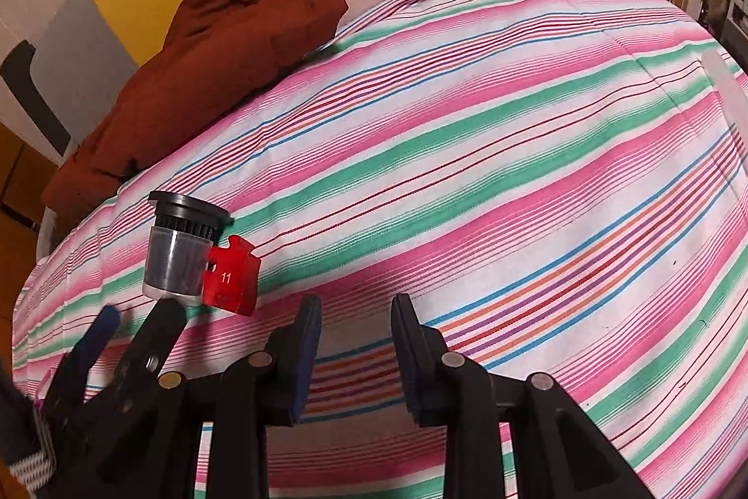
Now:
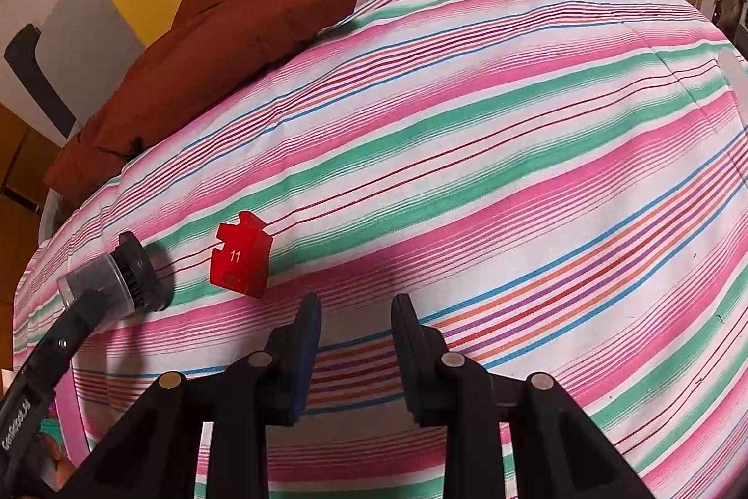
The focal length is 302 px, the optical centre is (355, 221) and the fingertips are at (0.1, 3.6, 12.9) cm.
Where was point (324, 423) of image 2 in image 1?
[320, 430]
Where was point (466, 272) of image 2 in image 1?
[441, 290]
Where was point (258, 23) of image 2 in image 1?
[243, 49]
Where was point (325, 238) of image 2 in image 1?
[311, 259]
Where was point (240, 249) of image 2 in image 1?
[231, 271]
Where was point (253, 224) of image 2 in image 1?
[242, 247]
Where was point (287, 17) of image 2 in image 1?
[271, 43]
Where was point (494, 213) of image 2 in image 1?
[467, 233]
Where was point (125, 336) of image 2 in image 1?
[122, 353]
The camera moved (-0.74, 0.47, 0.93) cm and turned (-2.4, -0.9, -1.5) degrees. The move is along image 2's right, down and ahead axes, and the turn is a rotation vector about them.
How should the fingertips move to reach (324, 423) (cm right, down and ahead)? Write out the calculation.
Same point in image 1: (320, 430)
Lens distortion: too large to triangulate
Estimated depth: about 12.1 cm
Right of the camera: about -1.5 cm
Down from the camera: about 9.7 cm
Offset = (right, down, depth) - fingertips = (-1.5, 9.7, 12.1) - (0.1, 3.6, 12.9) = (-1.6, 6.1, -0.8) cm
Would the fingertips close on that exact spot? no
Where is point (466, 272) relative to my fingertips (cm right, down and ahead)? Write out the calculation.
Same point in image 1: (441, 290)
Lens distortion: too large to triangulate
Estimated depth: about 13.0 cm
Right of the camera: about 5.1 cm
Down from the camera: about 2.3 cm
Offset = (right, down, depth) - fingertips = (5.1, 2.3, 13.0) - (0.1, 3.6, 12.9) = (5.0, -1.3, 0.1) cm
Would the fingertips close on that exact spot? maybe
